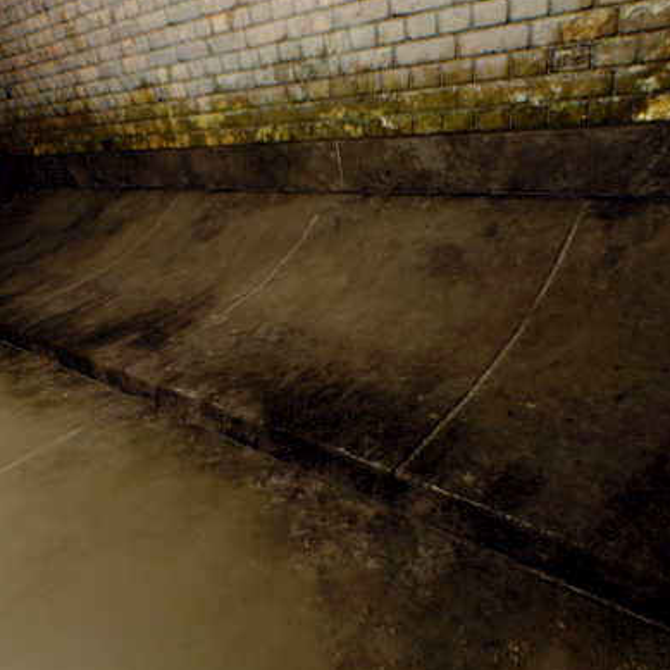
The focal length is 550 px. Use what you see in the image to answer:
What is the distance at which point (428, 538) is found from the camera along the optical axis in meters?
1.27

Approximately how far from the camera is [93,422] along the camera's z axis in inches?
81.0

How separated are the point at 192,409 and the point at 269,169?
1.72m

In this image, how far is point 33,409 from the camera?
2.24m

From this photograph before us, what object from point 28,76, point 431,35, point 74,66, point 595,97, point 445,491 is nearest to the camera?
point 445,491

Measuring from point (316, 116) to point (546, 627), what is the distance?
261 centimetres

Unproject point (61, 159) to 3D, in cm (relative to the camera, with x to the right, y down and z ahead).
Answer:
(-218, -138, 471)

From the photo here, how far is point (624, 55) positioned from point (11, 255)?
156 inches

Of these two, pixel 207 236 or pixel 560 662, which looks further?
pixel 207 236

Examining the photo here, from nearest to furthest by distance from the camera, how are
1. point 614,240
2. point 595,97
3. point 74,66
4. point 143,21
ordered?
1. point 614,240
2. point 595,97
3. point 143,21
4. point 74,66

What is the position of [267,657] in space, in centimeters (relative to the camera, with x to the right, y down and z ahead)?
(-13, 64, 106)

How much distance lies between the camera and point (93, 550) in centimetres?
143

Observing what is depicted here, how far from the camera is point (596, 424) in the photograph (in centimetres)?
133

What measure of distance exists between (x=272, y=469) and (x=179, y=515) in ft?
0.94

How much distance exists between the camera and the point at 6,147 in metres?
5.55

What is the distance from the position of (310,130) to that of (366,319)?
4.58 ft

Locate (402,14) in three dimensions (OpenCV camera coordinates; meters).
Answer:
(0.29, -1.33, 2.42)

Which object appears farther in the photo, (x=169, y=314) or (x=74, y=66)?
(x=74, y=66)

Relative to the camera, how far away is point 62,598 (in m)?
1.30

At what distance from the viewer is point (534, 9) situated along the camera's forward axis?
81.3 inches

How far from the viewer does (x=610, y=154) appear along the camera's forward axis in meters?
1.97

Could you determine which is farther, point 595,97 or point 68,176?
point 68,176

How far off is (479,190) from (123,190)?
2.77 m
